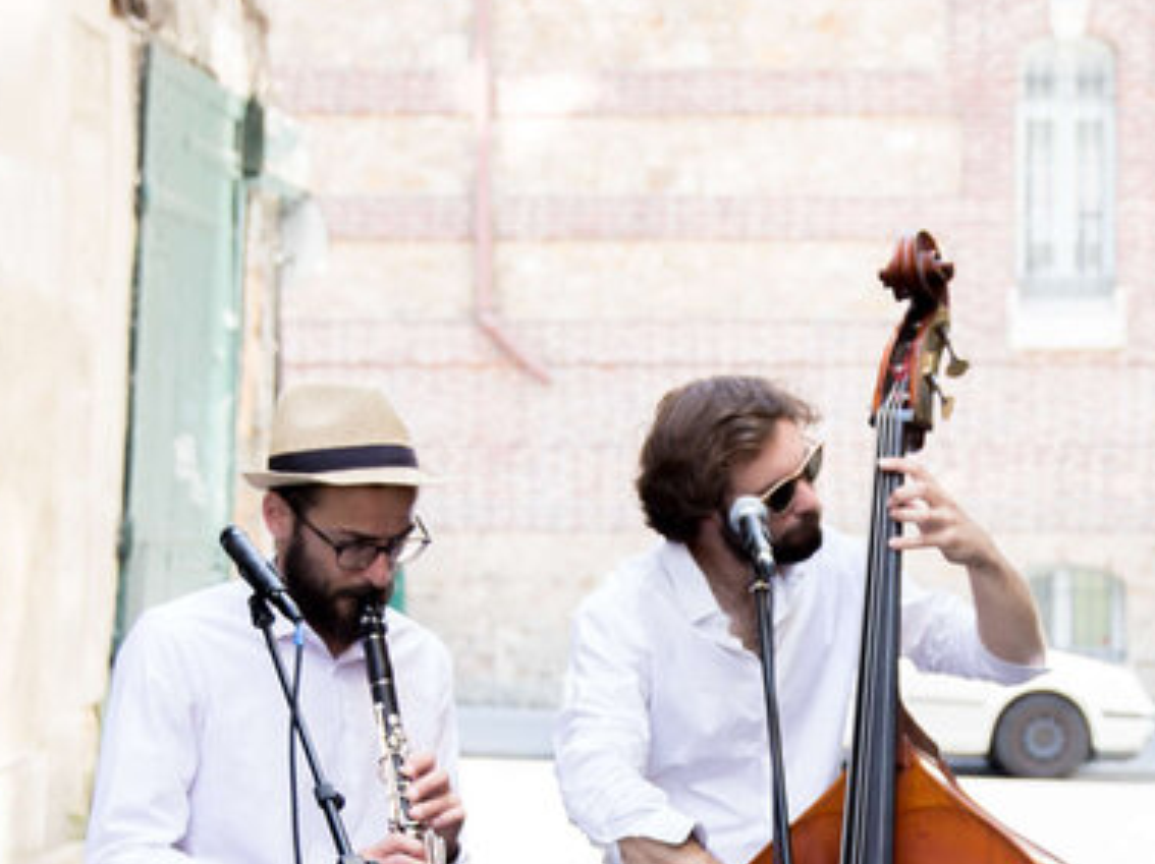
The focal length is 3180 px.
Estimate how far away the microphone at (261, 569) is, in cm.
393.0
